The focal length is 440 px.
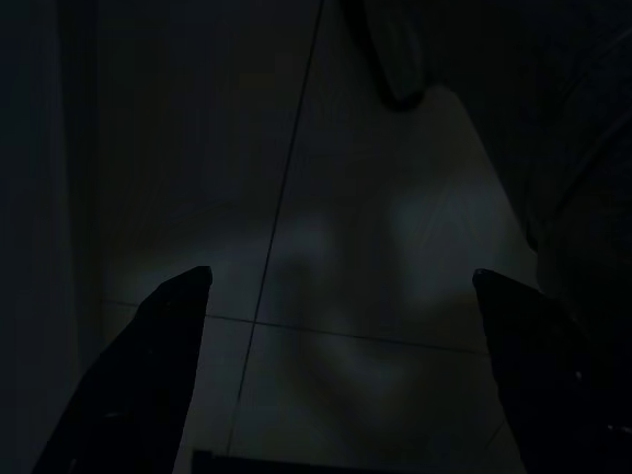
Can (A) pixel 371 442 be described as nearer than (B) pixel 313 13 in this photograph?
No

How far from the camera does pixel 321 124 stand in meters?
0.558

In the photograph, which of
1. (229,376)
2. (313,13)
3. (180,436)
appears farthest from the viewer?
(229,376)

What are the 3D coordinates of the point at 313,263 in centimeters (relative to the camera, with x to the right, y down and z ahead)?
(-0.3, 3.8, 64.3)

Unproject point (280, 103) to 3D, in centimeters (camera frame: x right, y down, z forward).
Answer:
(-4.5, -17.1, 55.6)

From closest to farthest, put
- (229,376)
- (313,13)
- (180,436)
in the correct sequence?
(180,436) → (313,13) → (229,376)

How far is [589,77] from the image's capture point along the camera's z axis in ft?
0.350

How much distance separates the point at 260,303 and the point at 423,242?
0.856 ft

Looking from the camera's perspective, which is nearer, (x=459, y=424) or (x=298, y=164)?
(x=298, y=164)

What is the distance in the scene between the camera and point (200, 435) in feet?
2.643

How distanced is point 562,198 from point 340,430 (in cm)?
84.4

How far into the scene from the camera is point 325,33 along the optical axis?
0.510 metres

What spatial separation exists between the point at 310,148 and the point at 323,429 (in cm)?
56.6

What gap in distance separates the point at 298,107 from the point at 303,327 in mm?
344

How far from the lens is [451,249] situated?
655mm

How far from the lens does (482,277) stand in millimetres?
106

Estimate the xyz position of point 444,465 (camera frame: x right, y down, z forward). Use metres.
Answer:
(0.276, 0.494, 0.947)

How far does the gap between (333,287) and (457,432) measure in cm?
47.5

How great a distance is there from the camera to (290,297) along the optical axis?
2.191 ft

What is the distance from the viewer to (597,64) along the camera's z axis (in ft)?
0.347

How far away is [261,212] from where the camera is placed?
616 mm

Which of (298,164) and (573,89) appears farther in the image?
(298,164)

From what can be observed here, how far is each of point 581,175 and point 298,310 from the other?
1.966 feet
